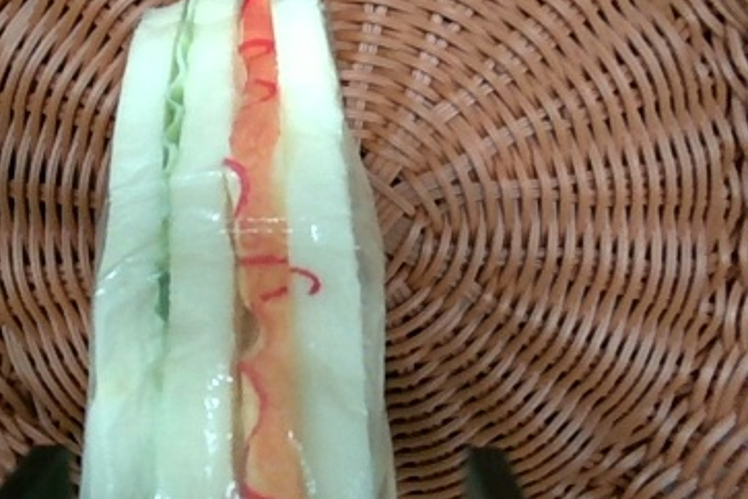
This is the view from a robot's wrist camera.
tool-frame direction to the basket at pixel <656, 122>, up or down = up
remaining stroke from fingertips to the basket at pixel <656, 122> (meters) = 0.06
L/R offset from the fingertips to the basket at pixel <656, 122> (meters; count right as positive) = +0.10
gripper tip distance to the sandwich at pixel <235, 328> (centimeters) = 4
